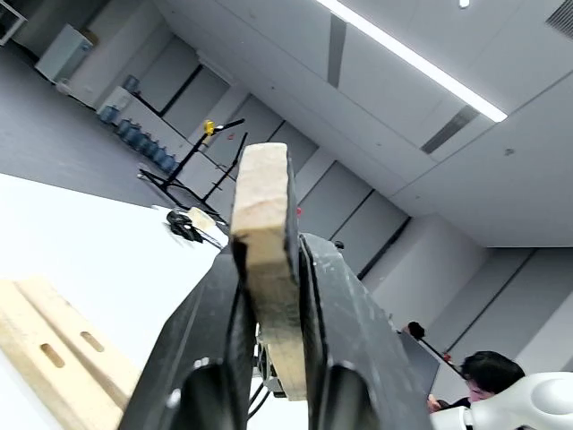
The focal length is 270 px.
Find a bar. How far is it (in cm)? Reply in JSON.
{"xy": [269, 260], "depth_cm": 6.2}
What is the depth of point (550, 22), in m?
1.366
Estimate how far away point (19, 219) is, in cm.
39.6
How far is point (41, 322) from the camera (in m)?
0.277
